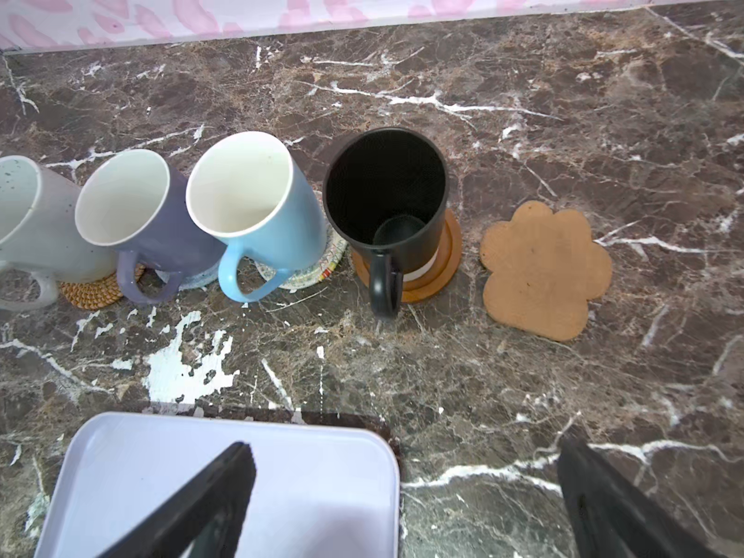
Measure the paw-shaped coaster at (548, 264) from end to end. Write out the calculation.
Physical span ≈ 11.7 cm
Opposite edges: (524, 329), (562, 210)
Span in pixels = √((562 − 524)² + (329 − 210)²) = 125 px
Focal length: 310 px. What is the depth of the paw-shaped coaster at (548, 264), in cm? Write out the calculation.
Distance from the camera = focal length × physical span / span in pixels = 310 × 11.7 / 125 = 29.0 cm
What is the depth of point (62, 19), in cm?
48.6
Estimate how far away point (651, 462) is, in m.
0.24
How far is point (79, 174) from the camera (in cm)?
40.7
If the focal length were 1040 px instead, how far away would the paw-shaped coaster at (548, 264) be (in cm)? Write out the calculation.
Distance from the camera = focal length × physical span / span in pixels = 1040 × 11.7 / 125 = 97.3 cm
